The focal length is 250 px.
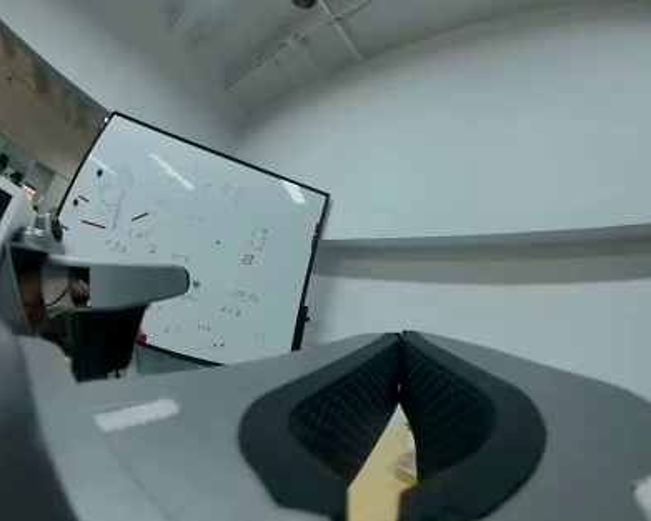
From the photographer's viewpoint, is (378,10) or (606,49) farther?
(378,10)

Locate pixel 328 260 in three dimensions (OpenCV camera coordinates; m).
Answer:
(0.017, 0.001, 1.394)

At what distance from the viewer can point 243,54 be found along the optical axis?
212.8 centimetres

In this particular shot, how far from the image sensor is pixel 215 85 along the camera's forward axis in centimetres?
240.0

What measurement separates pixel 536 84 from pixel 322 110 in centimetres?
146.6

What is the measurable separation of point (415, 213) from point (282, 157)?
1.27 meters

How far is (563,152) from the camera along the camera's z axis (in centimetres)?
56.0

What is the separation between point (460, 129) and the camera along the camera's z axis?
2.886ft

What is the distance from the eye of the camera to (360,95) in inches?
57.15

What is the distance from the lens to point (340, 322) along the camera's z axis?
1227mm

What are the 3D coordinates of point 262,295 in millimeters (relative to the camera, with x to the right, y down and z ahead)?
(-268, 149, 1112)

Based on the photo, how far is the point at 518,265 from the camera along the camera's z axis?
746mm

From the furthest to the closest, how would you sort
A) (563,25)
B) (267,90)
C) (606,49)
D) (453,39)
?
(267,90)
(453,39)
(563,25)
(606,49)

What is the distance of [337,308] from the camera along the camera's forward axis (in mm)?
1263

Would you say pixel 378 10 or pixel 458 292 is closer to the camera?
pixel 458 292

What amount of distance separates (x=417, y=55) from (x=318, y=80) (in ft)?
3.40

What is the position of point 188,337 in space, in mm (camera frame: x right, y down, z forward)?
(-547, 311, 1011)

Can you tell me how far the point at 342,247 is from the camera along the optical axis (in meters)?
1.29

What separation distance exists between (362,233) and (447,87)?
903 millimetres

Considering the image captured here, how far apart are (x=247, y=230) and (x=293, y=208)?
9.25 inches

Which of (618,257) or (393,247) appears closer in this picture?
(618,257)

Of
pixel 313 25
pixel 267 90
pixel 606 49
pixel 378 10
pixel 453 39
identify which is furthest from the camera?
pixel 267 90

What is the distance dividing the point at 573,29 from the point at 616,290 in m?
1.39
